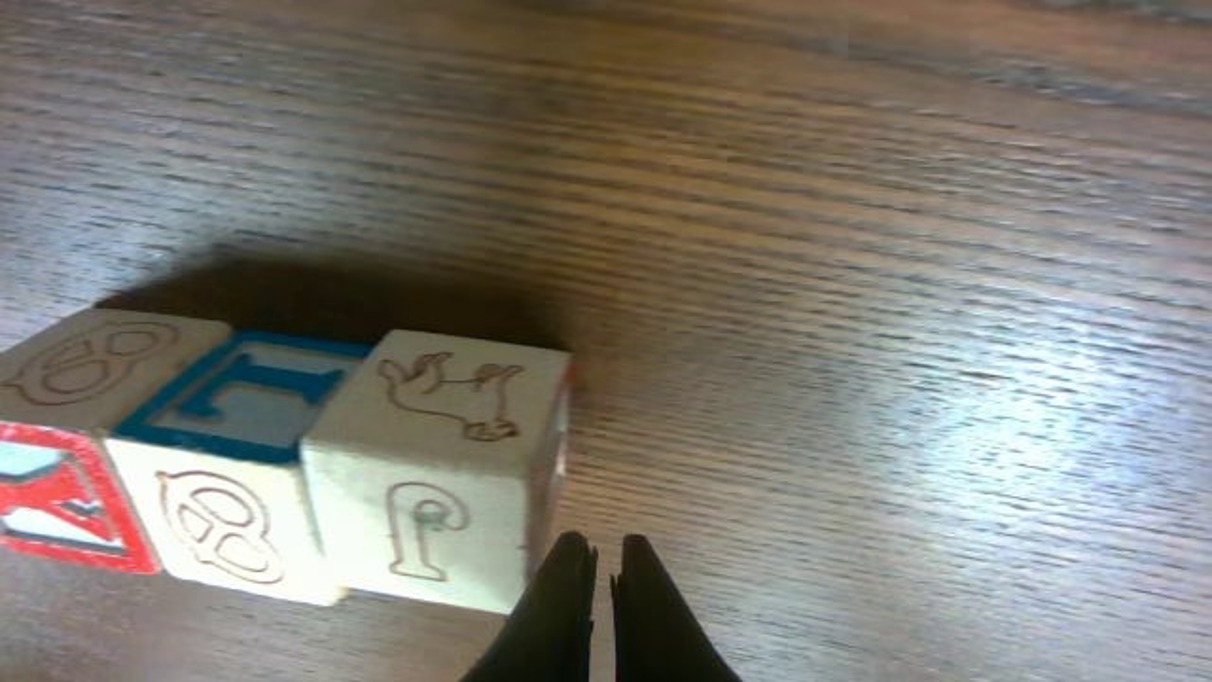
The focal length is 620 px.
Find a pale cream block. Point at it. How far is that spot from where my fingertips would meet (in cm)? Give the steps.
Where the fingertips would meet: at (599, 564), depth: about 9.5 cm
Pale cream block: at (436, 436), depth: about 8.1 cm
Ahead = object depth - fingertip depth = 8.1 - 9.5 = -1.4 cm
Right of the fingertips: about -2.1 cm
Down from the fingertips: about -2.2 cm
Total distance = sqrt(ahead^2 + right^2 + down^2) = sqrt((-1.4)^2 + (-2.1)^2 + (-2.2)^2) = 3.3 cm
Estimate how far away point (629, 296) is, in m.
0.095
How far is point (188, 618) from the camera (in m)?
0.164
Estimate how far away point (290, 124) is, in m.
0.089
